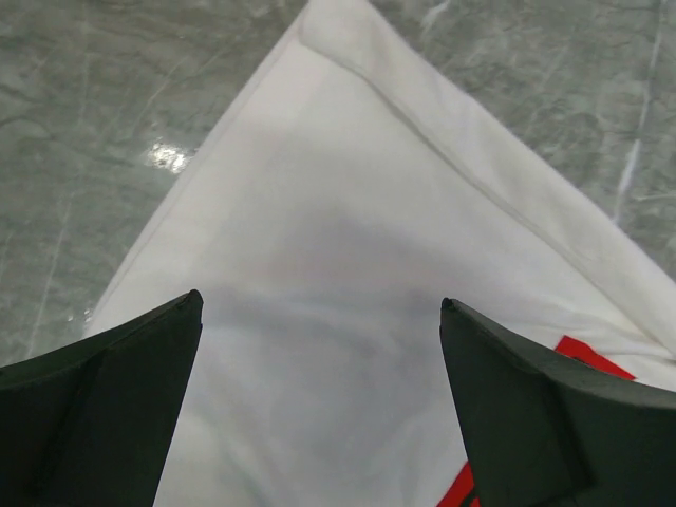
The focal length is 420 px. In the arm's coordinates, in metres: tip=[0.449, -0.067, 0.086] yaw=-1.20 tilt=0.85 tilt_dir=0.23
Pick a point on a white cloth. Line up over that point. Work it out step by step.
White cloth: pixel (355, 194)
Where the gripper would land: (304, 284)
Error right in the picture: about 0.026 m
Error up in the picture: about 0.048 m
Picture right, in the arm's axes = (cos(yaw), sin(yaw)) = (cos(-1.20), sin(-1.20)) = (0.362, -0.932)
Picture up, in the arm's axes = (-sin(yaw), cos(yaw)) = (0.932, 0.362)
Move = error right * picture right + error up * picture up = 0.026 * (0.362, -0.932) + 0.048 * (0.932, 0.362) = (0.054, -0.007) m
New position = tip + move = (0.449, -0.067) + (0.054, -0.007) = (0.503, -0.074) m
Distance to move = sqrt(0.054^2 + (-0.007)^2) = 0.054 m
Already lined up (within 0.02 m)? 0.054 >= 0.02, so no
